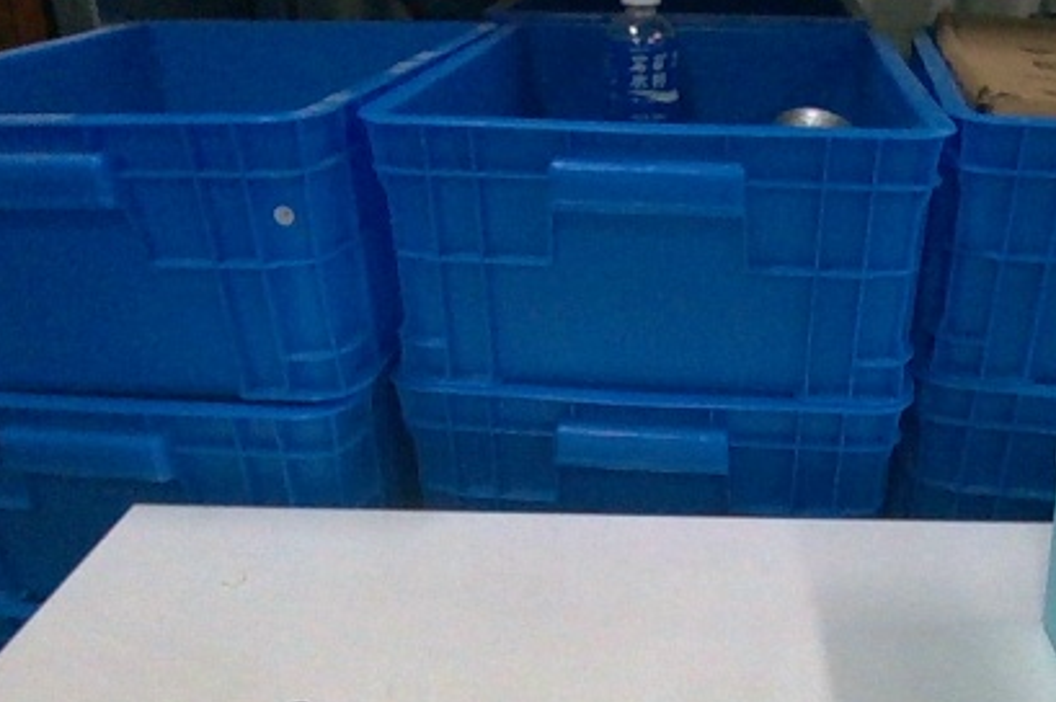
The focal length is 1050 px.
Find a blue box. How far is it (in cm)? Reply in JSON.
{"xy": [724, 251], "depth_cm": 57.0}
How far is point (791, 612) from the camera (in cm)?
52.2
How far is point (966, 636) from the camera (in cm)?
50.4
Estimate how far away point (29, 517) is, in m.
0.65
